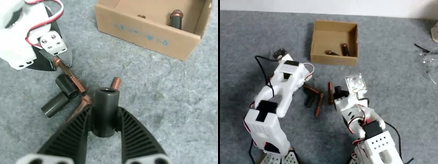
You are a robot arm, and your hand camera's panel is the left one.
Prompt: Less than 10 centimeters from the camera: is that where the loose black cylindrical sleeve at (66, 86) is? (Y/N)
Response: N.

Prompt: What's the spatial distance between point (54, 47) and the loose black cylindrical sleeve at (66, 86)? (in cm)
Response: 6.1 centimeters.

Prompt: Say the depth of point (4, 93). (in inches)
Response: 8.8 inches.

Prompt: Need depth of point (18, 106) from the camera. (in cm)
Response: 21.3 centimeters.

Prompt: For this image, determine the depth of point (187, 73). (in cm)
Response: 22.2 centimeters.

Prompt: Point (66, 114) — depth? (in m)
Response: 0.205 meters.

